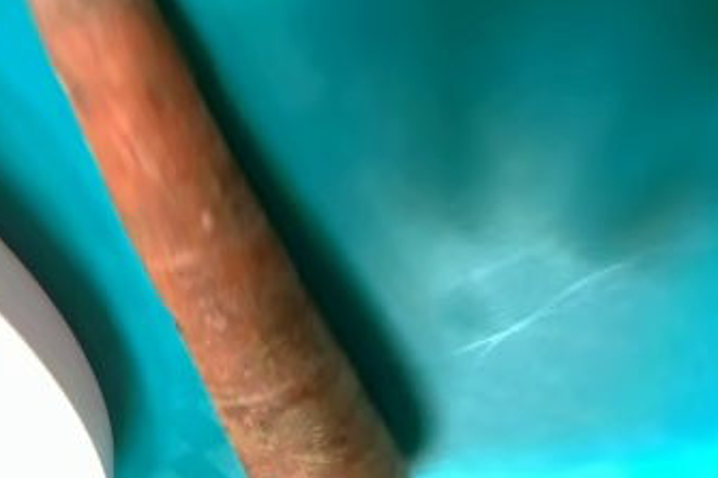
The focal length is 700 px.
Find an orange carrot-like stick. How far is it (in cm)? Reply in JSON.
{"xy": [318, 455], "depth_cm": 11.9}
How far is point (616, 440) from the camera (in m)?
0.136
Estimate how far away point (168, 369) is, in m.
0.148
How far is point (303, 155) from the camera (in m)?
0.109
